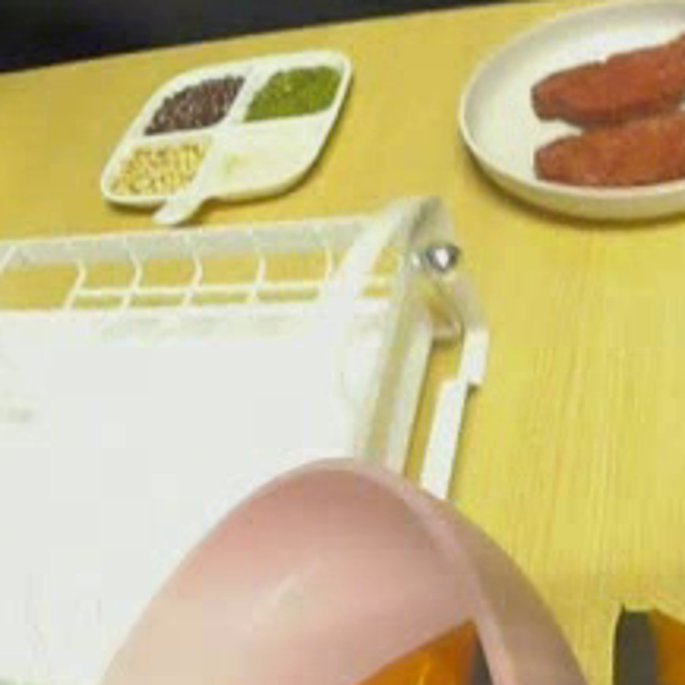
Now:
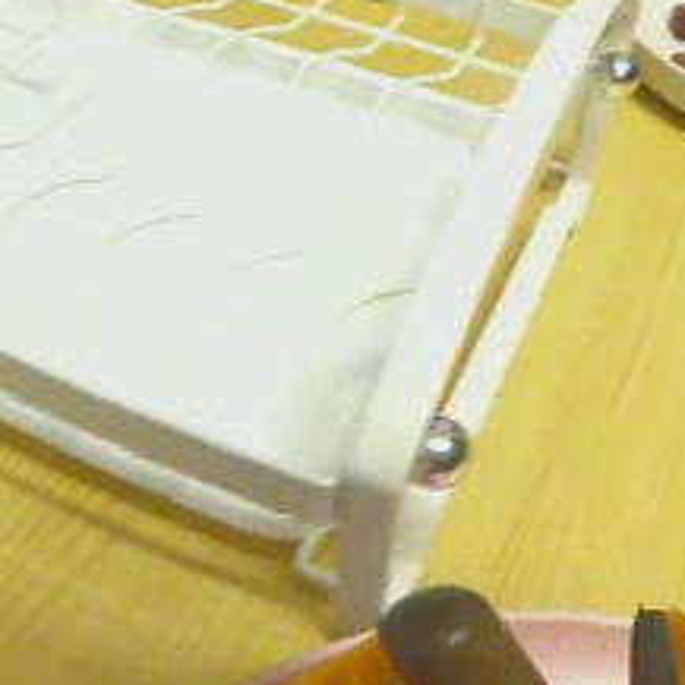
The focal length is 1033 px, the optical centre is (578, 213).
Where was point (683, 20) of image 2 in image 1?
[543, 99]
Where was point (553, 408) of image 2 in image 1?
[497, 563]
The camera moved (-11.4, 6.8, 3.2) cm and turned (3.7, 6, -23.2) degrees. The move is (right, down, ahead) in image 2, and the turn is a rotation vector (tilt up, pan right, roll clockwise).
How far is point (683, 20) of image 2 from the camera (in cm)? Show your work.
In image 1: (543, 99)
Lens distortion: too large to triangulate
Depth: about 56.1 cm
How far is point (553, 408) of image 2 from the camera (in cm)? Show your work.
In image 1: (497, 563)
Lens distortion: too large to triangulate
Depth: about 31.5 cm
